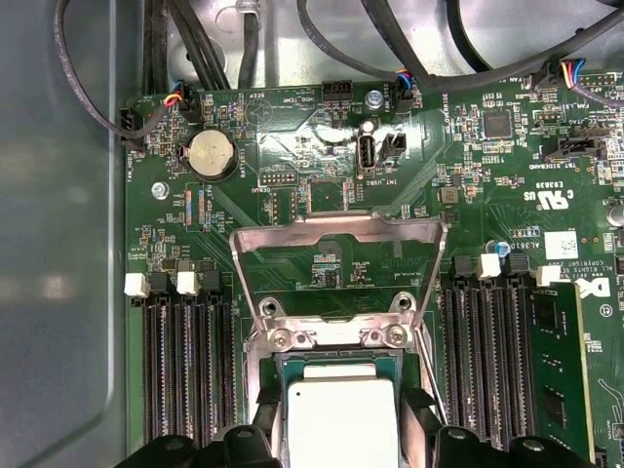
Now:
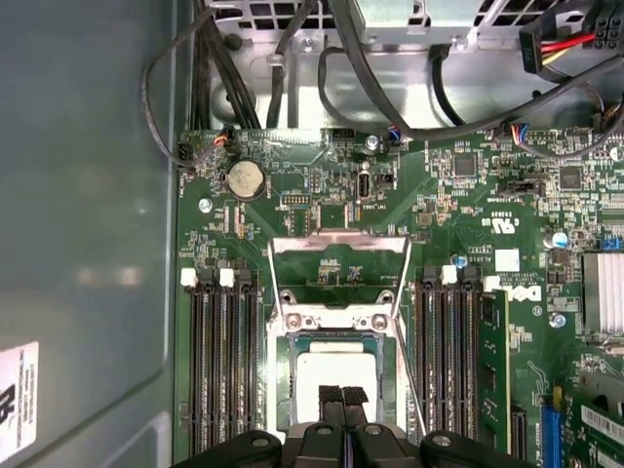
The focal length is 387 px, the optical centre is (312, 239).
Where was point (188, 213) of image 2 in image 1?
[139, 201]
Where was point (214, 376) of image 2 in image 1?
[177, 417]
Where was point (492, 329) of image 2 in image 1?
[555, 338]
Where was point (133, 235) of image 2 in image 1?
[44, 227]
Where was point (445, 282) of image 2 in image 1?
[483, 276]
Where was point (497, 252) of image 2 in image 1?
[547, 234]
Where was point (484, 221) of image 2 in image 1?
[527, 195]
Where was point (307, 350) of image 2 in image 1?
[300, 377]
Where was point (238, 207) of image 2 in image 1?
[203, 190]
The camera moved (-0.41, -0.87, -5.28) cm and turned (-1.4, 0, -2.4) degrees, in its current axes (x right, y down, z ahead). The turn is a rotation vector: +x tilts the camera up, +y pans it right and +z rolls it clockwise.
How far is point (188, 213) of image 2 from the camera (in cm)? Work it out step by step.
Match in image 1: (139, 201)
Lens distortion: small
Corrected for the turn = (139, 201) rotated by (1.4, 0, 2.4) degrees = (140, 184)
Disparity in x = 140 − 188 = -48 px
Pixels from centre = 140 − 312 = -172 px
Depth = (focal length × move right − pixels from centre × move ahead) / disparity = (387 × (-0.41) − (-172) × (-5.28)) / (-48) = (-158.67 − 908.16) / (-48) = -1066.83 / (-48) = 22.2 cm
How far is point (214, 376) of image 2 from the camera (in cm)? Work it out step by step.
Match in image 1: (177, 417)
Lens distortion: small
Corrected for the turn = (177, 417) rotated by (1.4, 0, 2.4) degrees = (171, 400)
Disparity in x = 171 − 214 = -43 px
Pixels from centre = 171 − 312 = -141 px
Depth = (focal length × move right − pixels from centre × move ahead) / disparity = (387 × (-0.41) − (-141) × (-5.28)) / (-43) = (-158.67 − 744.48) / (-43) = -903.15 / (-43) = 21.0 cm
